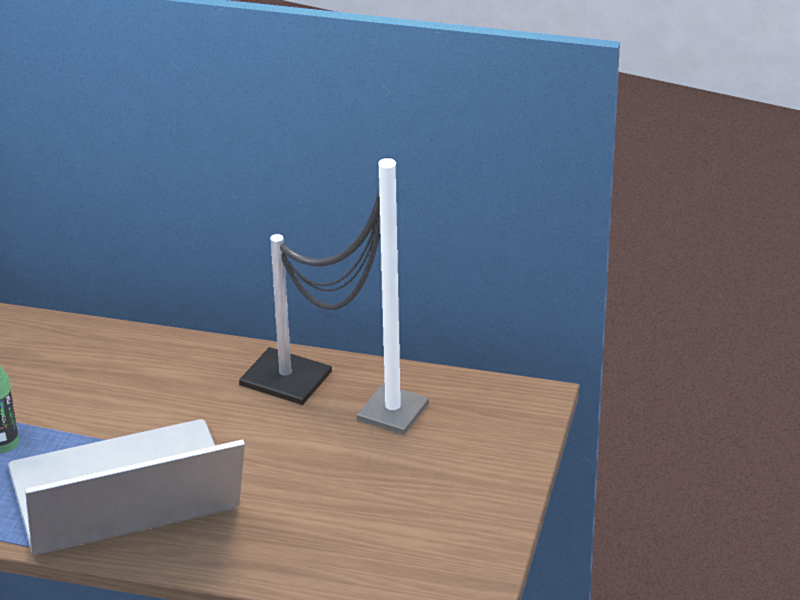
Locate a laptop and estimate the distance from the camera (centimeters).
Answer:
(125,487), 280.4 centimeters

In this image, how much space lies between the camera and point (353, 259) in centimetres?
337.5

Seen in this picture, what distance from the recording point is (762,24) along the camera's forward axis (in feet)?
18.092

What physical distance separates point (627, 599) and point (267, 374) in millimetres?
1209

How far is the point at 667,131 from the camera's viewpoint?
18.145ft

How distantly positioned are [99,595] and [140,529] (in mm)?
1136

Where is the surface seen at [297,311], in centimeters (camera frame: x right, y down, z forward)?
(-17.5, 2.0, 346.9)

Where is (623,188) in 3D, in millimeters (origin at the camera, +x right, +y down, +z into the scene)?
(582, -290, 5306)

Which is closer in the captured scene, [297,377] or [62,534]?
[62,534]

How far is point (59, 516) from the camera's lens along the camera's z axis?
9.238 ft

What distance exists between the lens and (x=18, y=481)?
9.860 ft

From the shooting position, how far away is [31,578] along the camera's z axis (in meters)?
4.033

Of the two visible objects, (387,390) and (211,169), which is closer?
(387,390)

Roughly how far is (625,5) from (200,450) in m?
3.184

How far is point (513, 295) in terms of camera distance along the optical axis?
3337 mm

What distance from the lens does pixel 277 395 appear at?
3172 millimetres

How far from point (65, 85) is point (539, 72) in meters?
0.790

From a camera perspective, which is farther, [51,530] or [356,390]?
[356,390]
